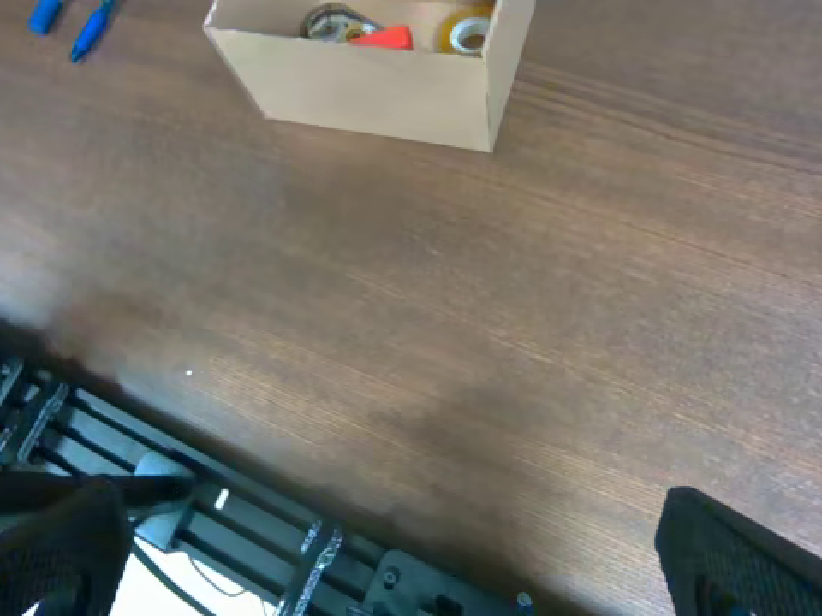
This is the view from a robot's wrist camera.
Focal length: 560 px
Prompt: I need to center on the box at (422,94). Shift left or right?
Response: The box at (422,94) is positioned to the gripper's right.

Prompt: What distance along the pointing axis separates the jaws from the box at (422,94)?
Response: Looking down the gripper's axis, the fingertips are behind the box at (422,94) by 0.310 m.

